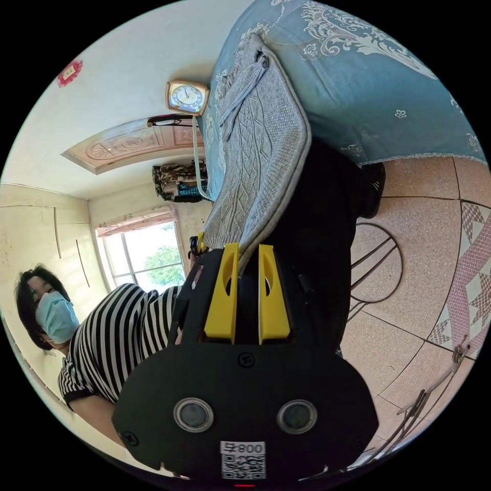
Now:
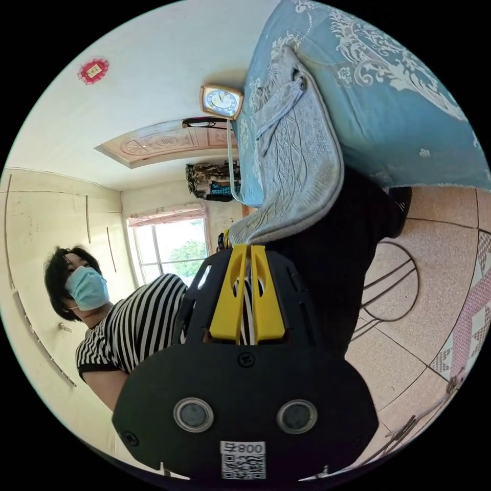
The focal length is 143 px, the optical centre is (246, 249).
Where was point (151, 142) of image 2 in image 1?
[116, 145]
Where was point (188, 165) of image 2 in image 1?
[154, 167]
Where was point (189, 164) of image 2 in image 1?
[155, 166]
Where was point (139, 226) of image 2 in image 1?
[109, 236]
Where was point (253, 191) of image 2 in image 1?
[220, 183]
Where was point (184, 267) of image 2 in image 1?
[160, 275]
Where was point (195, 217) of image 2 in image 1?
[165, 220]
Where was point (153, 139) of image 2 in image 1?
[118, 141]
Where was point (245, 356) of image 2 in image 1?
on the gripper
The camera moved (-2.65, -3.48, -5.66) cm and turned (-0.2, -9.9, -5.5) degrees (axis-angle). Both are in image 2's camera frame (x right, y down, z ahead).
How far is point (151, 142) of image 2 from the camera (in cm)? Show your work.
Same point in image 1: (116, 145)
Lens distortion: too large to triangulate
Depth by eye ≈ 138.9 cm
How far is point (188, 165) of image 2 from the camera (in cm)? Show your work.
Same point in image 1: (154, 167)
Lens distortion: too large to triangulate
Depth by eye ≈ 227.6 cm
